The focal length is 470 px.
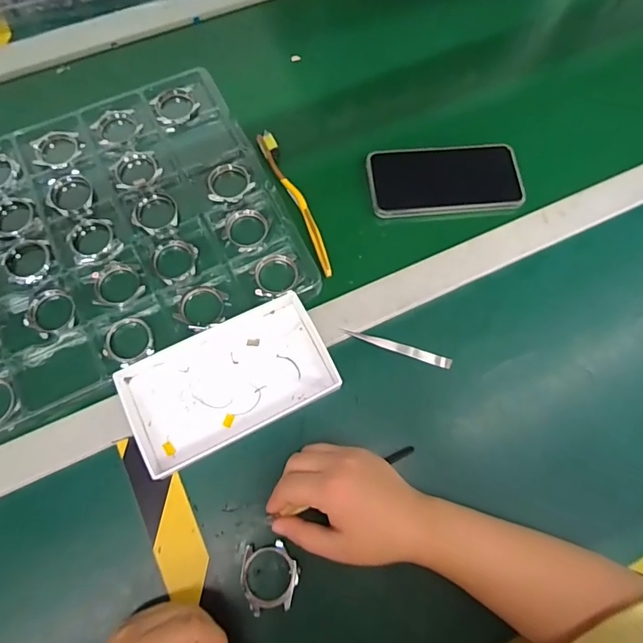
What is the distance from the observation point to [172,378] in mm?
424

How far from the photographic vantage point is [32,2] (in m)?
0.55

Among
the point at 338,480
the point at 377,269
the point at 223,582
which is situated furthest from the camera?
the point at 377,269

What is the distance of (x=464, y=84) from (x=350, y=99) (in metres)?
0.22

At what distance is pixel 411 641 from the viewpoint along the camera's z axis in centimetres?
37.8

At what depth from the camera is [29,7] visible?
548 millimetres

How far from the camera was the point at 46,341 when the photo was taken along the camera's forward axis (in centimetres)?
43.5

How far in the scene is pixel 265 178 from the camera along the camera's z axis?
49.9 centimetres

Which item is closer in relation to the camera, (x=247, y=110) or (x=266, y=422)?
(x=266, y=422)

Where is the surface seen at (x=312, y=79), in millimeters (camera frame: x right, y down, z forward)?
(-15, -420, 808)

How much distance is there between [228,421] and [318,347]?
104mm

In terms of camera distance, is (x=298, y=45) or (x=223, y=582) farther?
(x=298, y=45)

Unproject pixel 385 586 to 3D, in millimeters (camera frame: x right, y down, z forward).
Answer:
(54, 224, 394)

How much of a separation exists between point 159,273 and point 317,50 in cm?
53.3

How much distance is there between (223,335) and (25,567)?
253mm

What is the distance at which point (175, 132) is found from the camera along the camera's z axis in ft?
1.69

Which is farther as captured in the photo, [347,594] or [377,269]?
[377,269]

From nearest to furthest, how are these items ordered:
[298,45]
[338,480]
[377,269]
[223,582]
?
1. [338,480]
2. [223,582]
3. [377,269]
4. [298,45]

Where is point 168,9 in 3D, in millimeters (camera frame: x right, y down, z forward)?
(-191, -388, 580)

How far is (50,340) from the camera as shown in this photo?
438mm

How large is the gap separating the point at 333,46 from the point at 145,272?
0.55 m

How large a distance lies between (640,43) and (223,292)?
2.695 ft

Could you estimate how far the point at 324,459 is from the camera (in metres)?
0.37
